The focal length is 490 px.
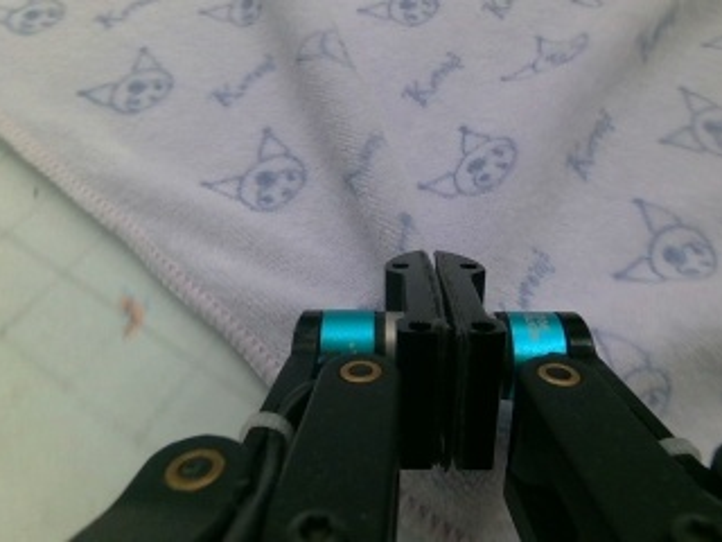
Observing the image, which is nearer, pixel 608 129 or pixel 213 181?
pixel 213 181

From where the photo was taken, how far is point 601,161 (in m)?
0.15

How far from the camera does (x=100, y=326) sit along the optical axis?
0.12m

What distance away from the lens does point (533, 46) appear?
0.561ft

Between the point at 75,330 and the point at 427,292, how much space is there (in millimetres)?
91

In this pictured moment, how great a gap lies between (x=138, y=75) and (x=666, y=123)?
0.576ft

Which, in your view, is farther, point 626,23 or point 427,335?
point 626,23

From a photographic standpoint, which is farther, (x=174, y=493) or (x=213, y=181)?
(x=213, y=181)

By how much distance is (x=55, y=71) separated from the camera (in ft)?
0.52

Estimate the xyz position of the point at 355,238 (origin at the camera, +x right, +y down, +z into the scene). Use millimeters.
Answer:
(-1, -8, 118)

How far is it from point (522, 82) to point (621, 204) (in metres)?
0.06

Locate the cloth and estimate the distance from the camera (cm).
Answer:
(535, 111), 15.3 cm

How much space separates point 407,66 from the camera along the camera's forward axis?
0.17m

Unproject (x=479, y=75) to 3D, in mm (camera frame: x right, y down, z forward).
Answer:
(40, -66, 164)

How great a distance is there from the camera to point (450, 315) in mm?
85

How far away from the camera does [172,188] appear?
0.13 m

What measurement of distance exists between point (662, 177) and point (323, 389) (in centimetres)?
13.2

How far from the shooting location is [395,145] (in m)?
0.14
